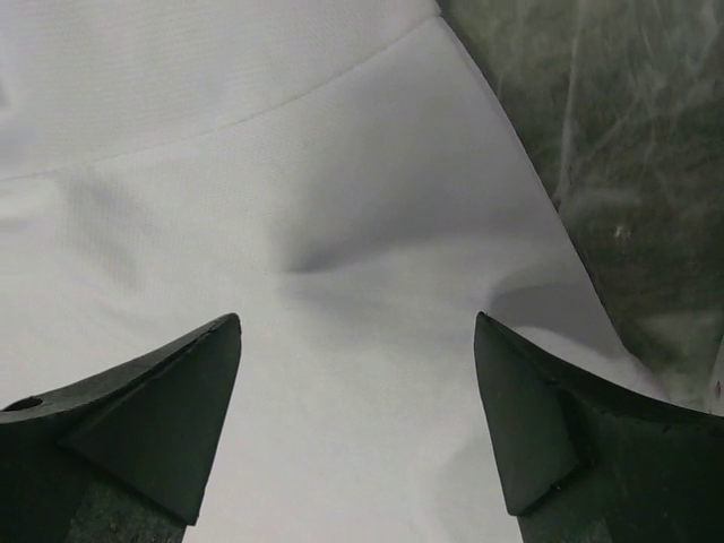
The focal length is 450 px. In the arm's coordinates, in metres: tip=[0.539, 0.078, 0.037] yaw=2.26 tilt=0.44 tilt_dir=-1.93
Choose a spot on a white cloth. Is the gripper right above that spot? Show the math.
White cloth: pixel (220, 146)
Going straight down, the gripper lands at: (366, 299)
Offset right in the image ≈ -0.048 m
Offset up in the image ≈ 0.054 m
Image right, in the arm's axes = (cos(yaw), sin(yaw)) = (cos(2.26), sin(2.26)) = (-0.636, 0.772)
Image up, in the arm's axes = (-sin(yaw), cos(yaw)) = (-0.772, -0.636)
Move = offset right · image right + offset up · image up = -0.048 · (-0.636, 0.772) + 0.054 · (-0.772, -0.636) = (-0.011, -0.071) m
Target = tip + move = (0.539, 0.078) + (-0.011, -0.071) = (0.528, 0.007) m
Length of the move = √((-0.011)² + (-0.071)²) = 0.072 m
Lined up (within 0.02 m)? 0.072 ≥ 0.02, so no
